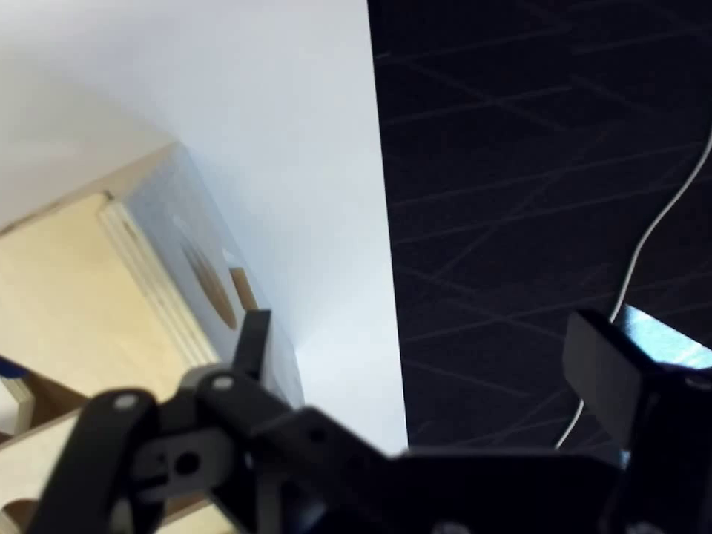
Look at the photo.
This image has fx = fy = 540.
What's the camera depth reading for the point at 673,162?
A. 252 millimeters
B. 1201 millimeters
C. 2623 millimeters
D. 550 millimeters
B

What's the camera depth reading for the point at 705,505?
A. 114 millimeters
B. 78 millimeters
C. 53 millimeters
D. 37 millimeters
B

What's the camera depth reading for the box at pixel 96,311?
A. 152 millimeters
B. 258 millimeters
A

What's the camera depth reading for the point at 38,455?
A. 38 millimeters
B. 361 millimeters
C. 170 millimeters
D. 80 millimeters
C

